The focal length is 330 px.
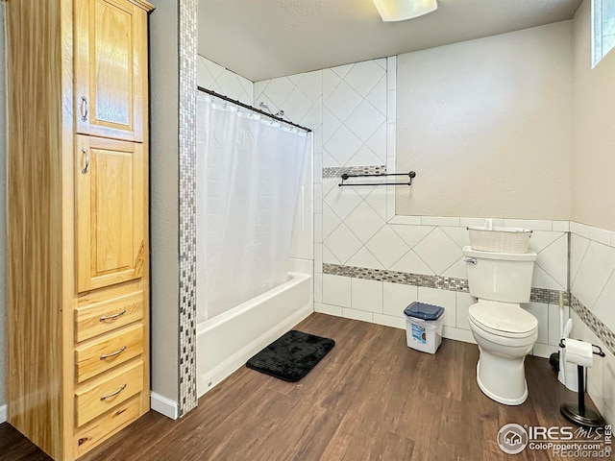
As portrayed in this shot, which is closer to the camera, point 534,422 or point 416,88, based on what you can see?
point 534,422

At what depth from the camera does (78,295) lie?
4.60 ft

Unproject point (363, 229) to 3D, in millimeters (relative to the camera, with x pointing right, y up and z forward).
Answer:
(511, 13, 2984)

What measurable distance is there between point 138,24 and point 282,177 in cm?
144

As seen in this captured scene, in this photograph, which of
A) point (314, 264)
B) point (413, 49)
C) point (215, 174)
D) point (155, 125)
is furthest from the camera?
point (314, 264)

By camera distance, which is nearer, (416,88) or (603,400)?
(603,400)

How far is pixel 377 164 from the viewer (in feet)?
9.50

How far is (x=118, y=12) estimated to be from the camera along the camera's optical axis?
4.90 ft

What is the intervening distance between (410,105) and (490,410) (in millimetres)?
2237

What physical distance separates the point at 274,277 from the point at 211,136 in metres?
1.28

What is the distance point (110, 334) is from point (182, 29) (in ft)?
4.89

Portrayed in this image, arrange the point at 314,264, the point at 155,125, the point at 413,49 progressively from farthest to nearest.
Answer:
the point at 314,264 → the point at 413,49 → the point at 155,125

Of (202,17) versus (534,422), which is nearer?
(534,422)

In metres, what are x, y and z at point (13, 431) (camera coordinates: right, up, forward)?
(-1.43, -0.98, 1.60)

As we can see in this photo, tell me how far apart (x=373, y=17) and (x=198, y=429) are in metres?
2.66

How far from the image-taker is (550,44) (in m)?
2.26

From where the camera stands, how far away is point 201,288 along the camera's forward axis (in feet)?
6.58

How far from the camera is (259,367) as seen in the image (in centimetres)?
217

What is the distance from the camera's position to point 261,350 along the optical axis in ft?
7.89

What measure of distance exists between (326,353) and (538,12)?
2677mm

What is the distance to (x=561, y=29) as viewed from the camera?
7.29 ft

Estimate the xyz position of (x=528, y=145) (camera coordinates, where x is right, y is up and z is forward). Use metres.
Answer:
(1.59, 0.61, 2.35)

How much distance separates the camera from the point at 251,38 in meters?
2.49
